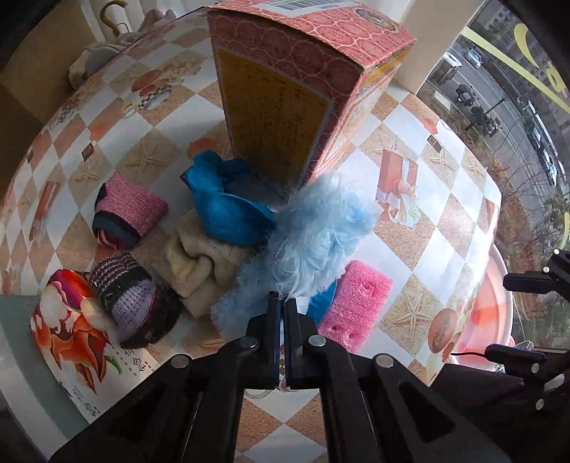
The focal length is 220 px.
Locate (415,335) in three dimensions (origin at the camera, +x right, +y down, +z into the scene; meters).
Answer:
(0.139, 0.094, 0.178)

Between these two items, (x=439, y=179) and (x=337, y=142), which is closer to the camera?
(x=337, y=142)

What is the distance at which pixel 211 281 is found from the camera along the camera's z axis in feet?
0.518

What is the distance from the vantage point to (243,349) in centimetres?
7.3

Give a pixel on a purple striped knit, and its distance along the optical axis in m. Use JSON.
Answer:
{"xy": [125, 289], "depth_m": 0.128}

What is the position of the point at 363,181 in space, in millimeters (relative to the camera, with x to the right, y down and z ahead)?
(85, -62, 205)

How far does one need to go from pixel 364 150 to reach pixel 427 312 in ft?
0.612

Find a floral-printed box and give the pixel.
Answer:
(68,321)

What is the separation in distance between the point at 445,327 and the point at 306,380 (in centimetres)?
21.4

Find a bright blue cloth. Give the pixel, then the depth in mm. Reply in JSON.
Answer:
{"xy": [228, 210], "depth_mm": 122}

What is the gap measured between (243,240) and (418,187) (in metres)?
0.208

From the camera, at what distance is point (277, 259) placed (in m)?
0.114

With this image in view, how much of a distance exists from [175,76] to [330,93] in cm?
27.8

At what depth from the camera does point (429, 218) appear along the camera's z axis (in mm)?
205

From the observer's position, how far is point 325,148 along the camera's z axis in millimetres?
99

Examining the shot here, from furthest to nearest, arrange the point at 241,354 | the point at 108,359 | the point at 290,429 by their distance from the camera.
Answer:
the point at 290,429, the point at 108,359, the point at 241,354

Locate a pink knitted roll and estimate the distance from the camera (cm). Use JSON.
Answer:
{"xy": [132, 210], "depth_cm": 14.6}

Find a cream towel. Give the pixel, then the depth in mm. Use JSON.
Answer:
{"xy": [200, 264], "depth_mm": 146}

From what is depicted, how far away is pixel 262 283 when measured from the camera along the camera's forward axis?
0.120 meters

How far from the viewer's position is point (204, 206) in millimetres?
120

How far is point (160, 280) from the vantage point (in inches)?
5.70

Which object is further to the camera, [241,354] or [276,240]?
[276,240]
